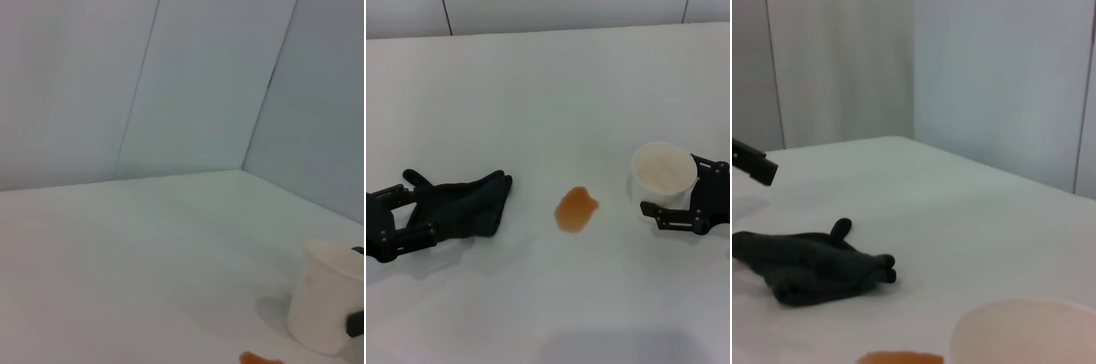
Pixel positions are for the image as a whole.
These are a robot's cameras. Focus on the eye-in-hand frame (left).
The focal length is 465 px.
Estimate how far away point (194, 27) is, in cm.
68.3
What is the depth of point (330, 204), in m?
0.920
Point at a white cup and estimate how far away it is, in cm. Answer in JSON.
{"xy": [330, 307], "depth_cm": 39.9}
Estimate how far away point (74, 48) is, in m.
0.527
